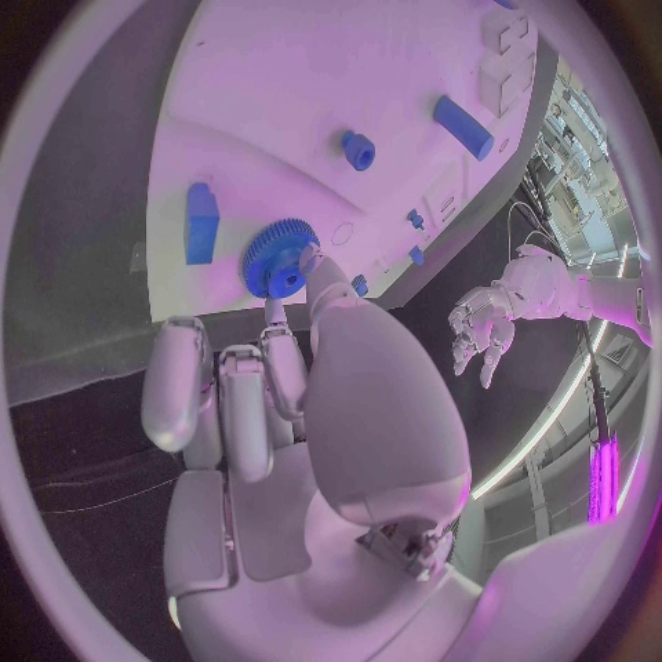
<question>Compute the depth of point 243,232 in camera coordinates.</question>
<answer>0.099 metres</answer>
<question>What's the depth of point 424,206 in this frame?</question>
<answer>0.186 metres</answer>
<question>Checking: how far is point 290,208 from my camera right now?</question>
<answer>0.106 metres</answer>
<question>Tell me the distance between point 290,208 and point 255,146.</question>
<answer>0.042 metres</answer>
<question>Give me the range from the camera to point 258,200.</question>
<answer>0.089 metres</answer>
<question>What is the distance between the camera and point 275,157?</question>
<answer>0.075 metres</answer>
